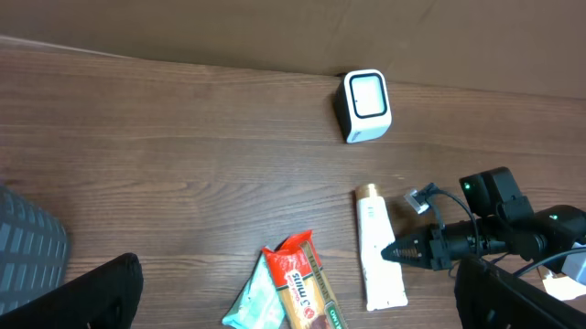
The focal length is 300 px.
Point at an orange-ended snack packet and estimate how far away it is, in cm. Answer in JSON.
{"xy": [306, 293], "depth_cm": 47.3}
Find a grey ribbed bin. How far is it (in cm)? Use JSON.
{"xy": [33, 237], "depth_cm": 34.2}
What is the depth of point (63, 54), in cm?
56.0
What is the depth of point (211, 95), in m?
0.593
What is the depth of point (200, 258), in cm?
48.4
